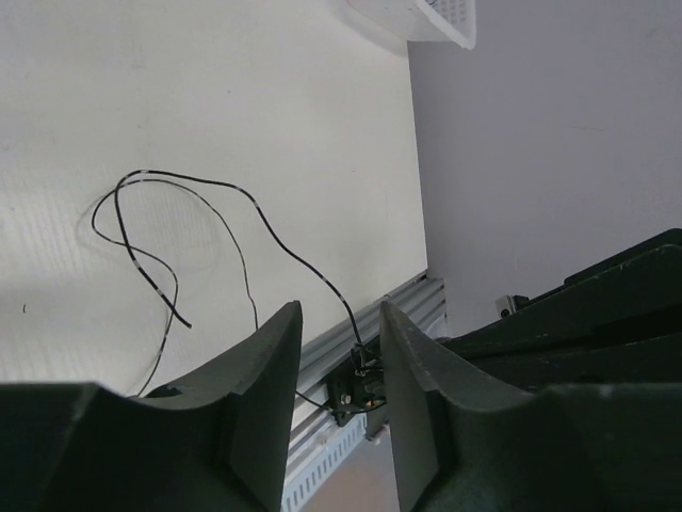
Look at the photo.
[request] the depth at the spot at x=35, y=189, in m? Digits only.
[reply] 0.252
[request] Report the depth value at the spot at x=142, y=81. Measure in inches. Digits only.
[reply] 12.1
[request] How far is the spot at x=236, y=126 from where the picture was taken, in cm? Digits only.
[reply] 38.2
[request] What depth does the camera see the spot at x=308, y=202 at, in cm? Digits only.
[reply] 47.0
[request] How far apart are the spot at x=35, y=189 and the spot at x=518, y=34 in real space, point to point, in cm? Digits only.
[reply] 73.4
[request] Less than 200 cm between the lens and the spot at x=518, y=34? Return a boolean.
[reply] True
